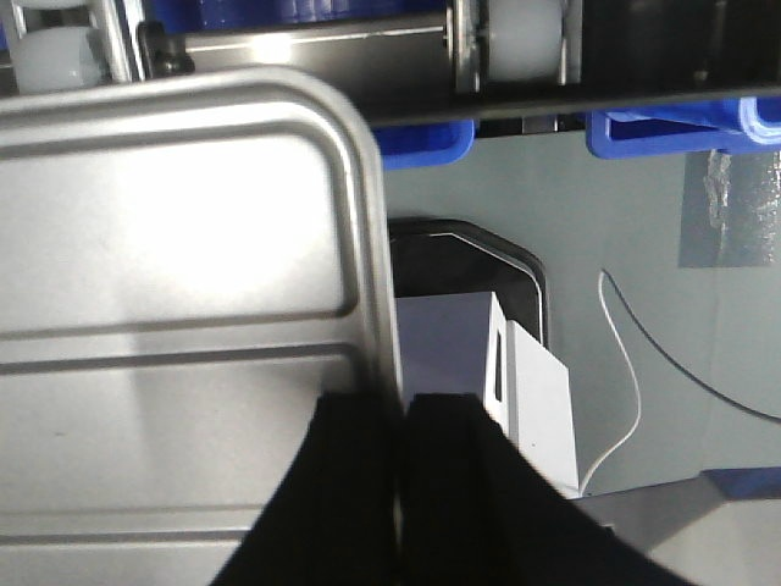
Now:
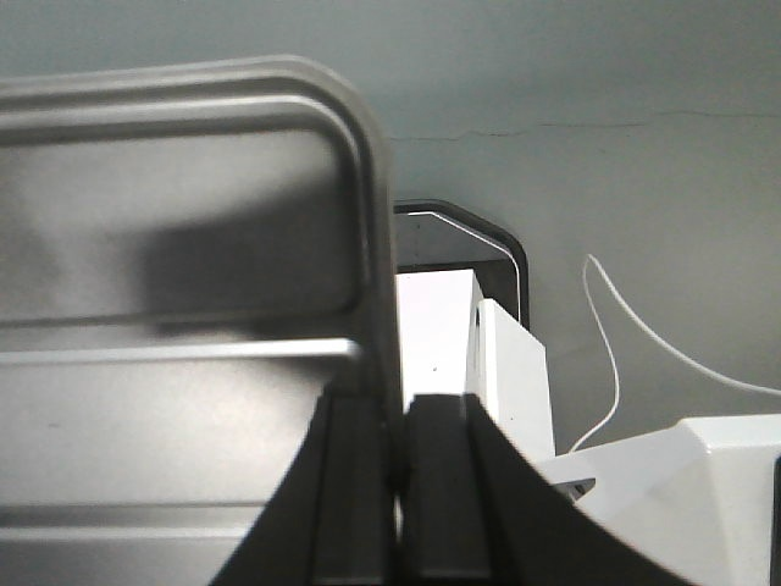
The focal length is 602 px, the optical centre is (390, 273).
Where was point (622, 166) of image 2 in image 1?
[655, 192]
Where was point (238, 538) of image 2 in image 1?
hidden
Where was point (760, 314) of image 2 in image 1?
out of view
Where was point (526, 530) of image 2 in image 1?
on the gripper
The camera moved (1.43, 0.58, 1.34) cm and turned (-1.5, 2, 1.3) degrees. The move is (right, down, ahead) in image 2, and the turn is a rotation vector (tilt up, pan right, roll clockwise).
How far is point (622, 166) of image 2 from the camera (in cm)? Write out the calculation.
Same point in image 1: (655, 192)
Lens distortion: small
With the camera's turn undone = (655, 192) rotated by (1.5, -2, -1.3) degrees = (629, 171)
Shift in x = 629 - 622 = 7 px, too small to triangulate
Depth ≈ 91.2 cm
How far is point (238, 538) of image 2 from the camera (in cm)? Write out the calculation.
Same point in image 1: hidden, so can't triangulate
Depth ≈ 15.4 cm
